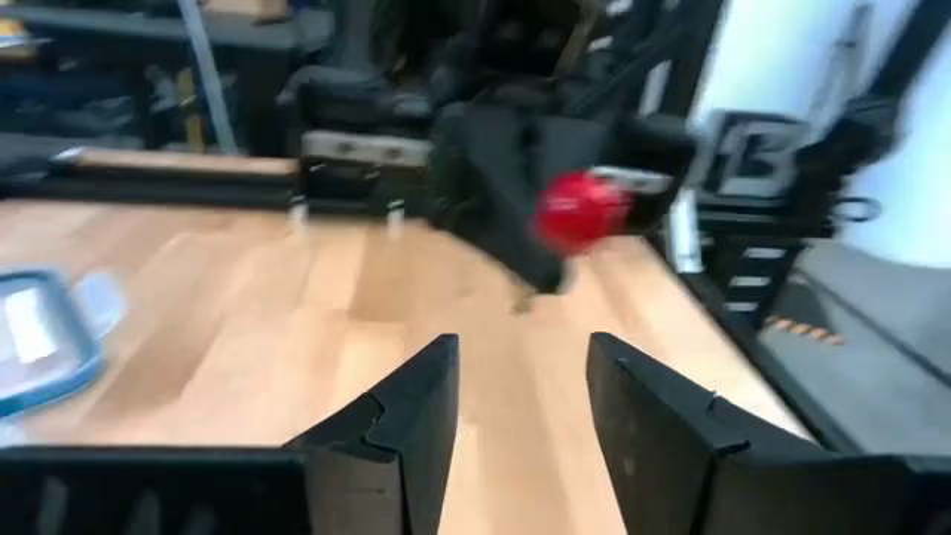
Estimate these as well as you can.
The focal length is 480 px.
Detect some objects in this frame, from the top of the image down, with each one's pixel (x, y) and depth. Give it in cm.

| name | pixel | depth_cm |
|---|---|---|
| white object | [382, 150] | 19.9 |
| blue plastic tray | [69, 330] | 33.0 |

